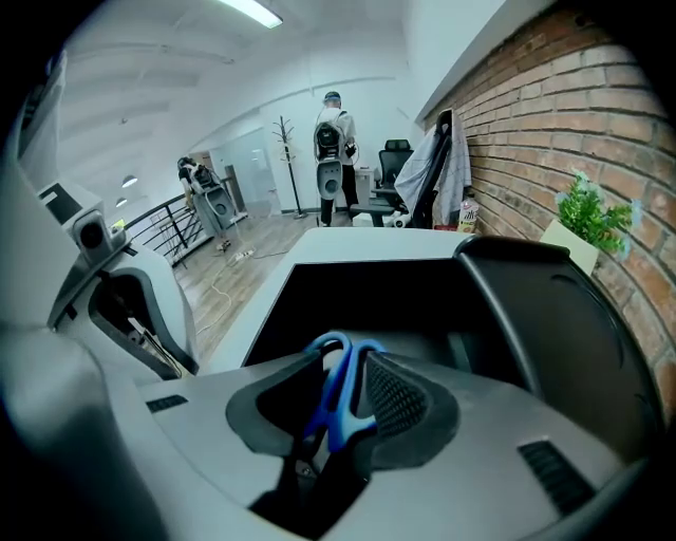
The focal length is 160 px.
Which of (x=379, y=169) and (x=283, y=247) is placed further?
(x=379, y=169)

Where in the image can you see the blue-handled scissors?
[330,410]

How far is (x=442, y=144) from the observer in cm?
61.9

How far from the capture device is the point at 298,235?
2.280m

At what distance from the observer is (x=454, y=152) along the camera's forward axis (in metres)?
0.586

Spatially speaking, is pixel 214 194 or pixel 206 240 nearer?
pixel 214 194

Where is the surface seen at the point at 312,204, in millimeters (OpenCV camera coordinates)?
(-524, -1282, 2876)

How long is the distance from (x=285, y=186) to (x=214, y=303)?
8.091 feet

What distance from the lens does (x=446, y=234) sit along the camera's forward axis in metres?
0.272

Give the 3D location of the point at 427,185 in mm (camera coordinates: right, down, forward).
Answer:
(486, -478, 752)

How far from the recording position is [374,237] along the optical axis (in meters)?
0.283

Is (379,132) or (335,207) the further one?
(335,207)

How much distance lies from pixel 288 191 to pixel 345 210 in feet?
3.873

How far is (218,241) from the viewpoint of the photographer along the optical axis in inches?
84.46

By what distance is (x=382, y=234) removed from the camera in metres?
0.291

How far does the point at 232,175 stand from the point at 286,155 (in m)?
1.600

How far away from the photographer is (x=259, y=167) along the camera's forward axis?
8.891ft

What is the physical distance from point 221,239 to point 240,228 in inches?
33.06
